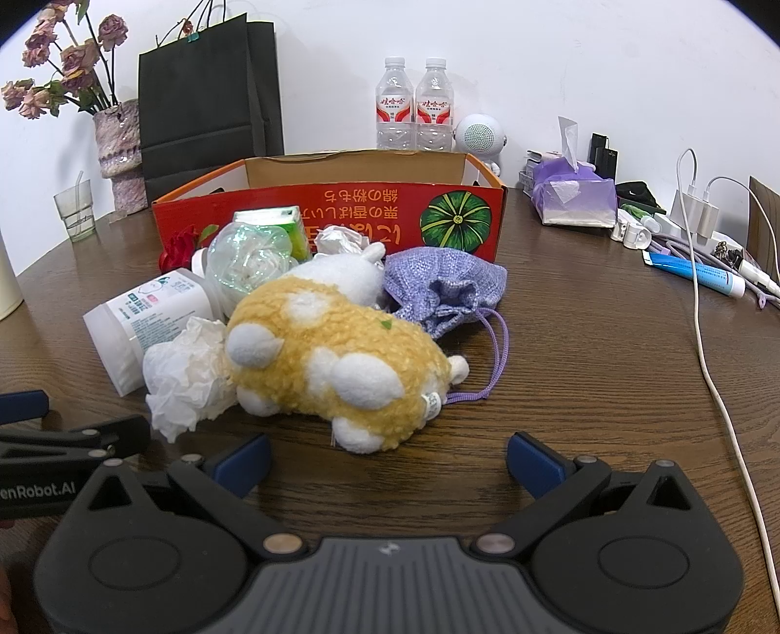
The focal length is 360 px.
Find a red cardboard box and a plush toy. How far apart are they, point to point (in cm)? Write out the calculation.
Red cardboard box: pixel (402, 199), depth ≈ 26.9 cm
Plush toy: pixel (307, 346), depth ≈ 13.8 cm
Offset across the image ≈ 12.6 cm
Depth offset = 26.9 − 13.8 = 13.1 cm
Distance = √(offset across the image² + depth offset²) = √(12.6² + 13.1²) = 18.2 cm
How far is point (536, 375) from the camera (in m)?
0.20
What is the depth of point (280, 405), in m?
0.15
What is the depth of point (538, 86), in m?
0.46
